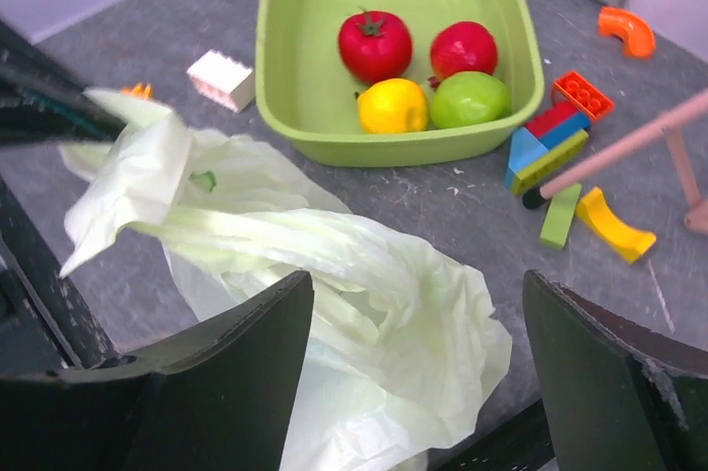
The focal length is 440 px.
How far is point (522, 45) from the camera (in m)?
0.459
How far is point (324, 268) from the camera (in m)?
0.160
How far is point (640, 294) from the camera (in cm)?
41.1
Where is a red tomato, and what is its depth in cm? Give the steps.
Pixel: (373, 32)
Edge pixels: (341, 54), (410, 36)
Size in the image = sqrt((410 - 341)**2 + (54 - 36)**2) = 71 px
Physical size ~ 7.7 cm
Distance from the camera = focal length * physical size / size in the image = 440 * 7.7 / 71 = 47.7 cm
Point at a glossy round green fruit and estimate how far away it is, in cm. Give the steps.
Pixel: (472, 96)
Edge pixels: (431, 104), (508, 91)
Size in the image = sqrt((508 - 431)**2 + (104 - 91)**2) = 78 px
Physical size ~ 7.5 cm
Distance from the camera = focal length * physical size / size in the image = 440 * 7.5 / 78 = 42.3 cm
